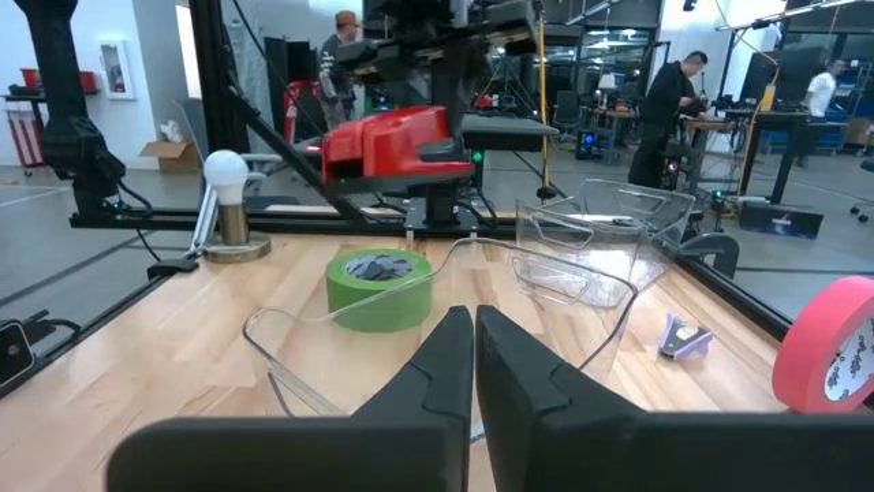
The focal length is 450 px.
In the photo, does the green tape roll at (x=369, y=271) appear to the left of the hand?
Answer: yes
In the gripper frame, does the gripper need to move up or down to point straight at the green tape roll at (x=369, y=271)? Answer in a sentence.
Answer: In the gripper's own frame, pointing straight at the green tape roll at (x=369, y=271) requires the gripper to move down.
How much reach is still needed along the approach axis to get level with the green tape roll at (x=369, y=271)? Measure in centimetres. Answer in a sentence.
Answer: Depth-wise, along the approach, the green tape roll at (x=369, y=271) lies in front of the fingers by 36.6 centimetres.
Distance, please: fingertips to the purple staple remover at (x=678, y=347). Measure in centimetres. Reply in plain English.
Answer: Straight-line range from the fingertips to the purple staple remover at (x=678, y=347): 40.9 centimetres.
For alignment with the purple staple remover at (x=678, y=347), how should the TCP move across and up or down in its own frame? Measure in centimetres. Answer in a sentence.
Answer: To line the gripper up with the purple staple remover at (x=678, y=347) in its own frame, it should move 23.2 centimetres to the right and 18.9 centimetres down.
